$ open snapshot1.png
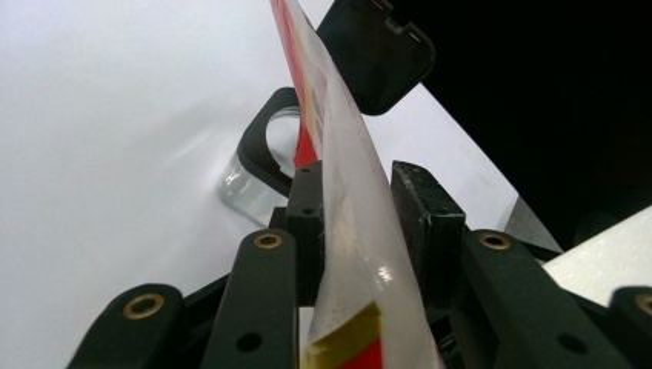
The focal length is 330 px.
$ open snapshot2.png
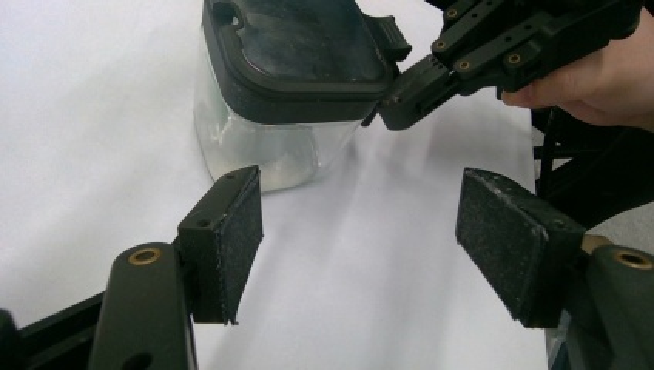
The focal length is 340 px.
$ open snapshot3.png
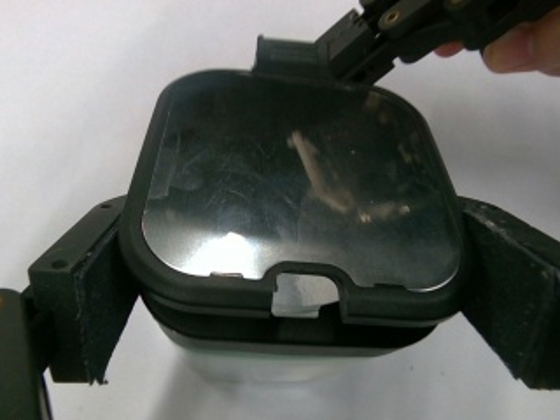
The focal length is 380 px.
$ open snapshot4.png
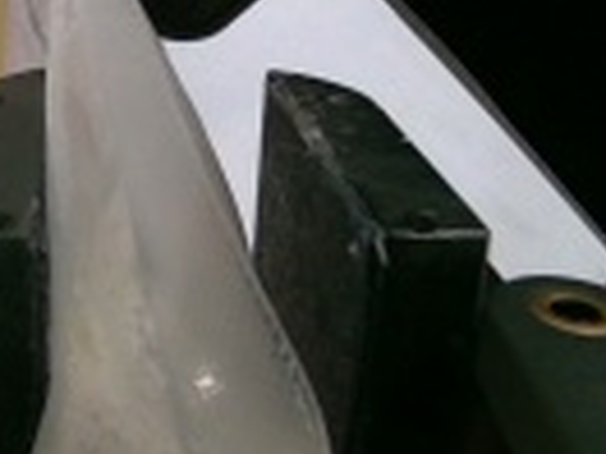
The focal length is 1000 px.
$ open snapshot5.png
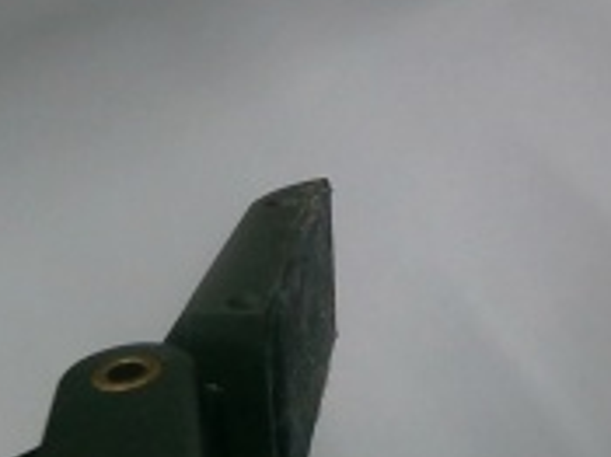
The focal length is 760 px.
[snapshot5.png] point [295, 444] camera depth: 0.077 m.
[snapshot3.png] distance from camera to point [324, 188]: 0.085 m.
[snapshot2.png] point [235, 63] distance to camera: 0.121 m.
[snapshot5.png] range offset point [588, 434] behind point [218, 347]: 0.087 m.
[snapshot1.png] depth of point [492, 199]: 0.438 m.
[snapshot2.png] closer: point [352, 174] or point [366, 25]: Point [366, 25].
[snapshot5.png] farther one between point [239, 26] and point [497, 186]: Point [239, 26].
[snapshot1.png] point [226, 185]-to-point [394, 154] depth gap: 0.111 m.
